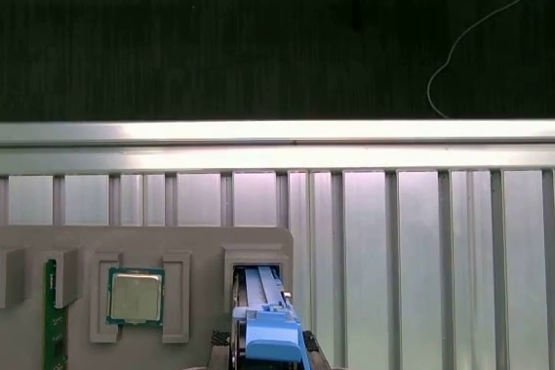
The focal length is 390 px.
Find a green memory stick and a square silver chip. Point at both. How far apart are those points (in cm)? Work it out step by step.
Green memory stick: pixel (53, 352), depth ≈ 24.3 cm
Square silver chip: pixel (137, 296), depth ≈ 25.0 cm
Difference in the image plane ≈ 6.2 cm
Depth difference = 25.0 - 24.3 = 0.7 cm
Distance = √(difference in the image plane² + depth difference²) = √(6.2² + 0.7²) = 6.2 cm
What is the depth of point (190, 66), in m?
1.104
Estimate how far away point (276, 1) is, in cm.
112.2
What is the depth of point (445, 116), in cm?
113.4
